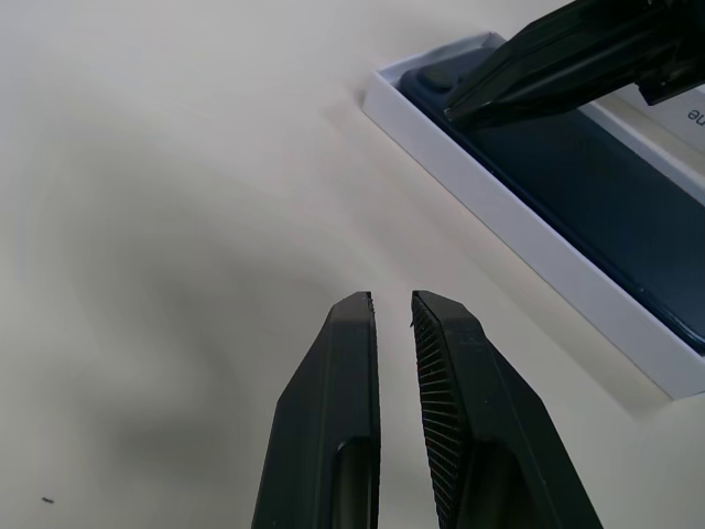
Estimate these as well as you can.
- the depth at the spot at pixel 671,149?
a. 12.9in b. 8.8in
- b. 8.8in
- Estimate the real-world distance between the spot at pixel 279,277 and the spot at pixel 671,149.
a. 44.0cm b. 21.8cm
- b. 21.8cm
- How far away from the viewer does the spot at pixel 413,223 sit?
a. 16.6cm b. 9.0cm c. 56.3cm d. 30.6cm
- a. 16.6cm
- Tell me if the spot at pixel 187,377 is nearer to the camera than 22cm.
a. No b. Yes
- b. Yes
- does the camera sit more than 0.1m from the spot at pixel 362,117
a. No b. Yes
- b. Yes
